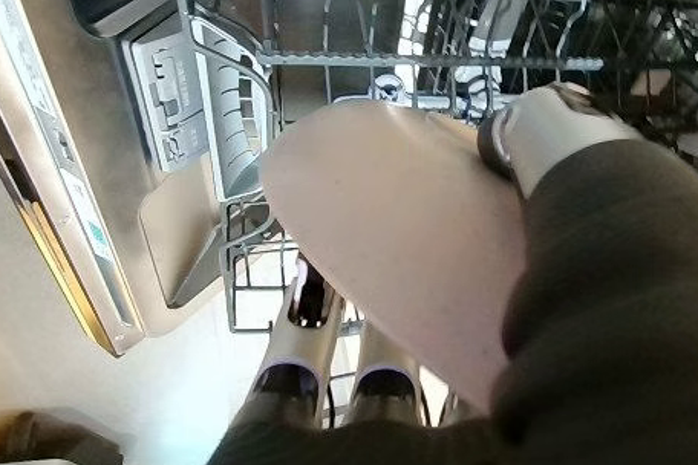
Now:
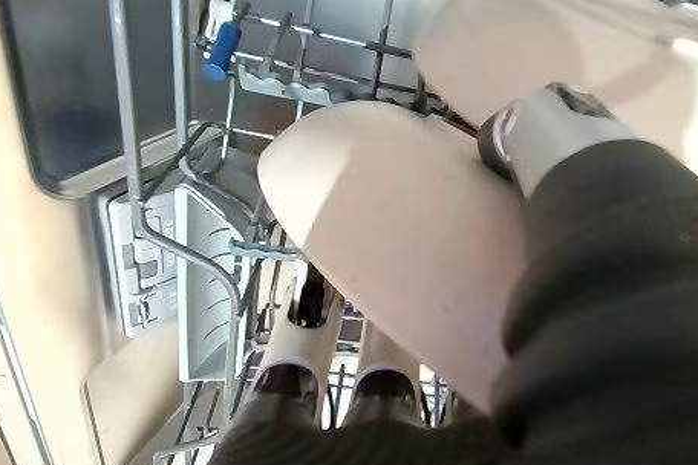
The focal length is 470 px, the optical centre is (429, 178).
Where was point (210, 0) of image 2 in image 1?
out of view
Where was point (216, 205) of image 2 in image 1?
[227, 32]
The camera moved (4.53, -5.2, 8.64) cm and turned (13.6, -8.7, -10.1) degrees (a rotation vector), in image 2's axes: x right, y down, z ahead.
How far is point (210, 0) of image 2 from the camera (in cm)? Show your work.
Same point in image 1: out of view, so can't triangulate
Depth ~ 21.3 cm
